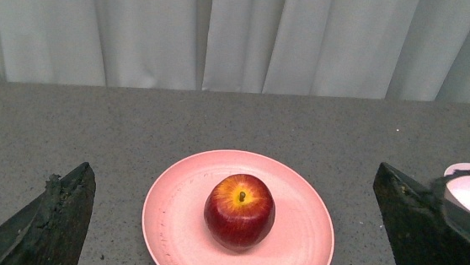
1. Need the vertical delta between the gripper's pointing axis and the apple at (240, 204) in gripper coordinates.
[A] 8 inches up
[B] 8 inches down
B
2. What advance is still needed to bring the fingertips level with the apple at (240, 204)?
[A] 7 inches
[B] 3 inches
[C] 4 inches
[D] 2 inches
A
3. In this wrist-cam shot, is the apple at (240, 204) on the left or the right side of the fingers?
[A] left
[B] right
B
